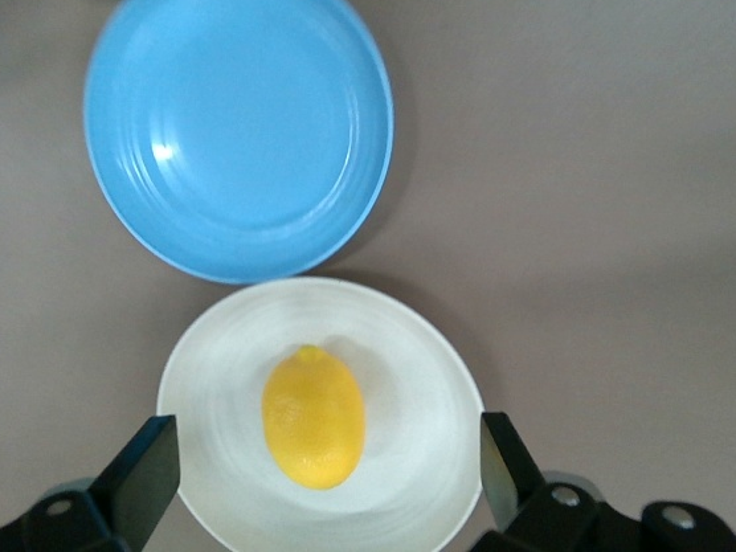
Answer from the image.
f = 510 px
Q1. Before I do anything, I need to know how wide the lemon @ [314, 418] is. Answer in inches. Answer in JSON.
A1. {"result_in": 2.4}

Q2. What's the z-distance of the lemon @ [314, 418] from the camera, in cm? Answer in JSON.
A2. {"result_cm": 29.6}

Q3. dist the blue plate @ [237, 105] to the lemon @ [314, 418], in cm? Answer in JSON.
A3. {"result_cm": 20.0}

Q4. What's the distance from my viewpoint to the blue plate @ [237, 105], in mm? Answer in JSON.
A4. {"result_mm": 329}

